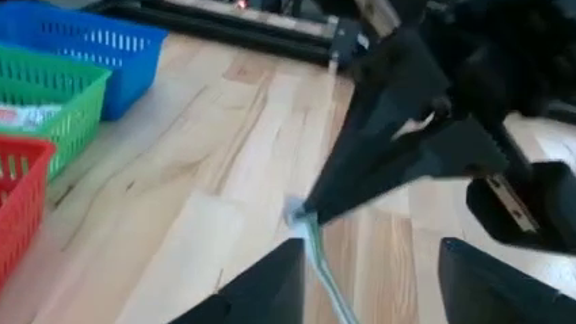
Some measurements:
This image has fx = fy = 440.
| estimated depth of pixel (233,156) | 15.5 inches |
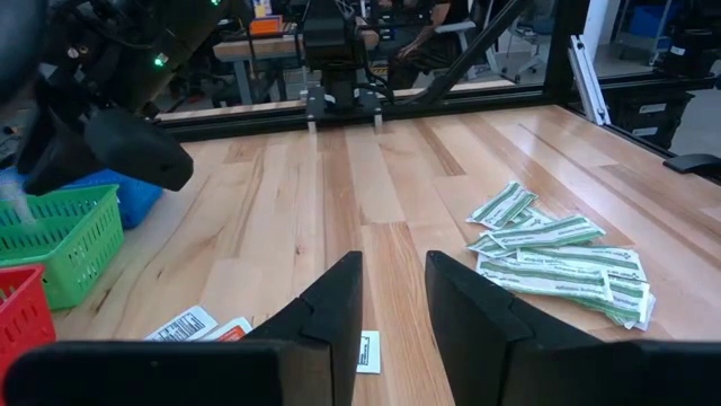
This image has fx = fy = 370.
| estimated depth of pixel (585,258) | 10.9 inches |
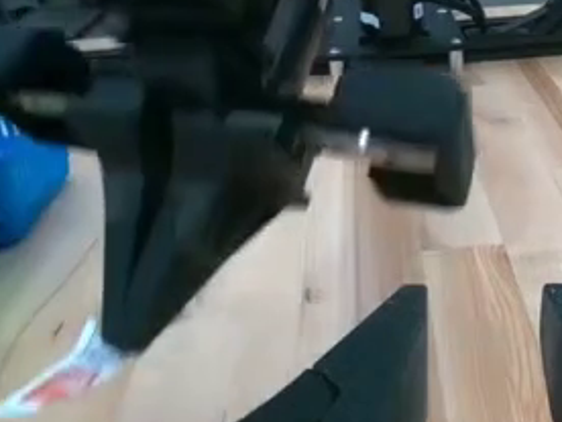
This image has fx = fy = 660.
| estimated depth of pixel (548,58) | 21.9 inches |
